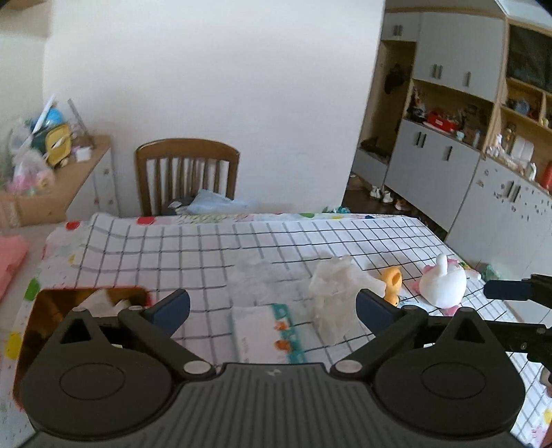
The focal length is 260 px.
[request] Camera distance of the point at (429, 177)? Roughly is fine.
[reply] Around 215cm.
[request] Pick the farther one: the point at (130, 129) or the point at (470, 264).
[reply] It would be the point at (470, 264).
[request] distance from camera to the point at (219, 304)? Roughly is fine.
[reply] Maybe 39cm.
